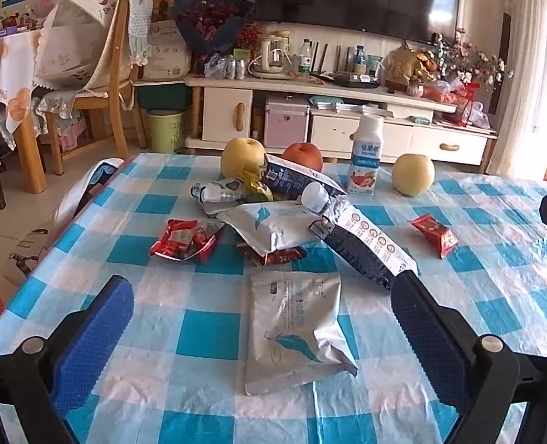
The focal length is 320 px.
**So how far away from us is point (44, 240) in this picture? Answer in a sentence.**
Measured from the camera, point (44, 240) is 631 mm away.

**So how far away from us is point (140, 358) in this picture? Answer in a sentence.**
Measured from the camera, point (140, 358) is 252 mm away.

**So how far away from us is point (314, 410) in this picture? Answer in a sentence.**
Measured from the camera, point (314, 410) is 230 mm away.

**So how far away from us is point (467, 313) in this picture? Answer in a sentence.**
Measured from the camera, point (467, 313) is 320 mm away.

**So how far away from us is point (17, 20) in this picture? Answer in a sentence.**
Measured from the camera, point (17, 20) is 1251 mm away.

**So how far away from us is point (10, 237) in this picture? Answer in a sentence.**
Measured from the camera, point (10, 237) is 983 mm away.

